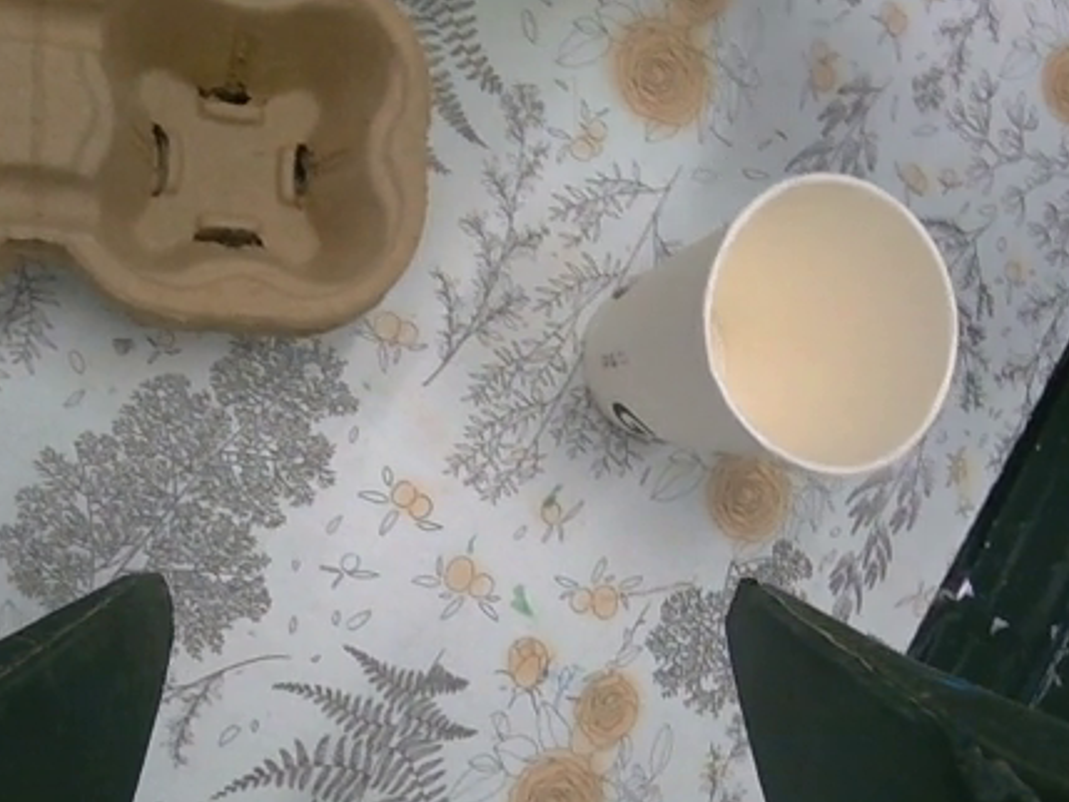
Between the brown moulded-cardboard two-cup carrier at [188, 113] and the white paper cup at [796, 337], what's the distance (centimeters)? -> 21.7
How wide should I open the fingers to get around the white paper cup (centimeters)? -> 10.4
